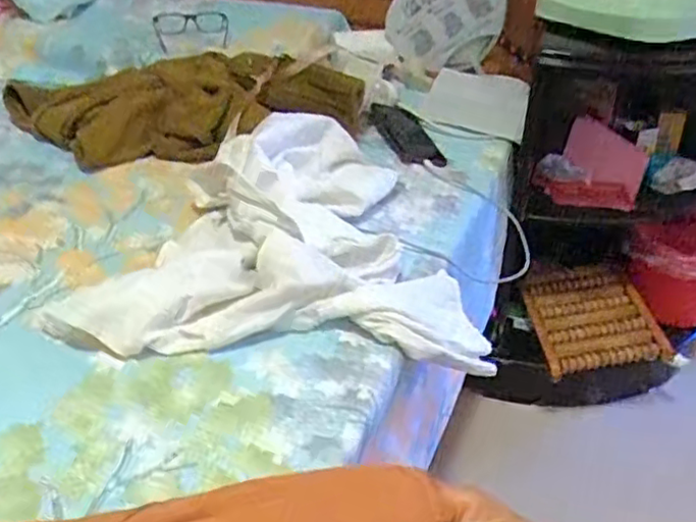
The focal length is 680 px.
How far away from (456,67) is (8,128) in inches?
31.20

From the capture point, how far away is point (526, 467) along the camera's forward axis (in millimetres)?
1368

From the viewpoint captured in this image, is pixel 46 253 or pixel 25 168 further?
pixel 25 168

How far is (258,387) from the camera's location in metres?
0.605

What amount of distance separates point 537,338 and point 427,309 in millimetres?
670

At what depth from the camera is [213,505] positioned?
1.180ft

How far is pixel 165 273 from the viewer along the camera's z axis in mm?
649

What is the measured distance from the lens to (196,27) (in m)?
1.276

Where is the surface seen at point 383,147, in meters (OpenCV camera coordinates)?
(0.054, -0.170, 1.014)

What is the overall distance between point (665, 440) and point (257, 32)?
1.151 meters

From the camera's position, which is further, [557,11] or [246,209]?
[557,11]

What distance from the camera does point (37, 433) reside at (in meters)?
0.549

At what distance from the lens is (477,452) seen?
52.54 inches

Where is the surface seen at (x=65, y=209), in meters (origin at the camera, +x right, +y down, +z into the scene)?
(-0.348, -0.064, 0.848)

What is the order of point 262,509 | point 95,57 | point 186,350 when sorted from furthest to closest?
1. point 95,57
2. point 186,350
3. point 262,509

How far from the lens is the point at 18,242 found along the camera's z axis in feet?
2.580

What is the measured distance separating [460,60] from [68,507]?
1070 millimetres

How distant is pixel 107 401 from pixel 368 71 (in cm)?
70.1

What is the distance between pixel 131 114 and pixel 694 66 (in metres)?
0.857

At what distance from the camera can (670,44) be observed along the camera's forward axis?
0.964m

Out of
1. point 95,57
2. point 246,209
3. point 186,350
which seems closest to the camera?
point 186,350

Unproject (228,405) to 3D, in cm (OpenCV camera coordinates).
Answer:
(-10.2, 12.4, 58.4)

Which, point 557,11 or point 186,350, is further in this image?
point 557,11
